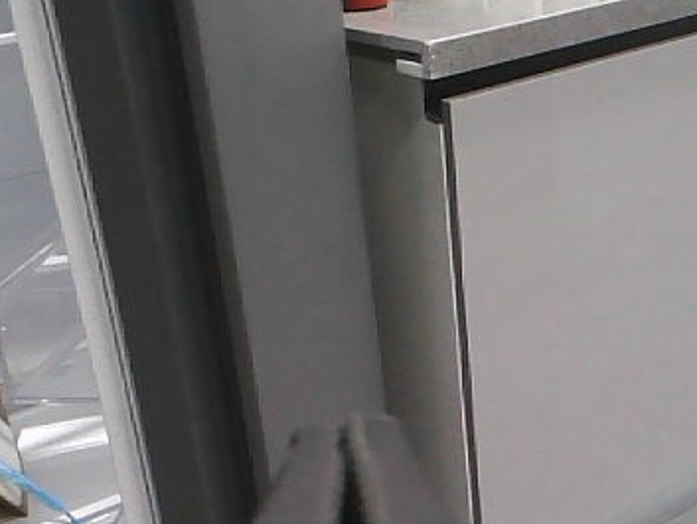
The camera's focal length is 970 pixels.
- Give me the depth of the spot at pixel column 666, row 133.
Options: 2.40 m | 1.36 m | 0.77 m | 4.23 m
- 1.36 m
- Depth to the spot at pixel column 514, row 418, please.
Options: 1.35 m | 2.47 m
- 1.35 m
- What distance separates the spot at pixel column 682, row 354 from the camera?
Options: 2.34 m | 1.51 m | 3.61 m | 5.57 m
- 1.51 m
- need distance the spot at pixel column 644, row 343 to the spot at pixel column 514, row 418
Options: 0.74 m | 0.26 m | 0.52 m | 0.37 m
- 0.26 m
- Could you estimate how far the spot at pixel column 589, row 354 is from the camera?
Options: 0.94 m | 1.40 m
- 1.40 m
